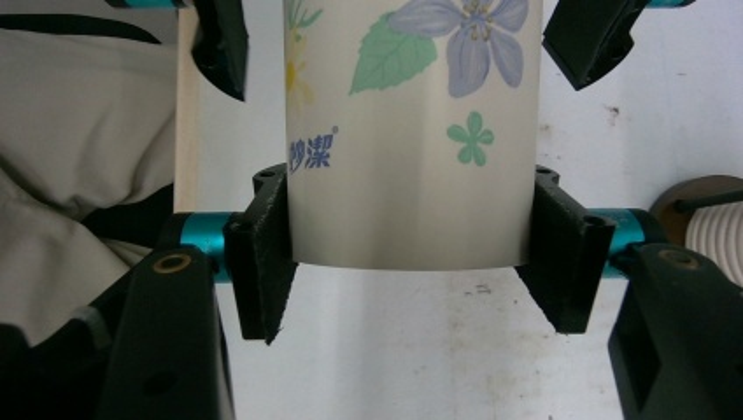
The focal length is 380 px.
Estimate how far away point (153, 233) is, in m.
0.389
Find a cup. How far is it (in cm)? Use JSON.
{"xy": [414, 70], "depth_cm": 6.1}
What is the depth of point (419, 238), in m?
0.063
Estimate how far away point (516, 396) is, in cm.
21.7
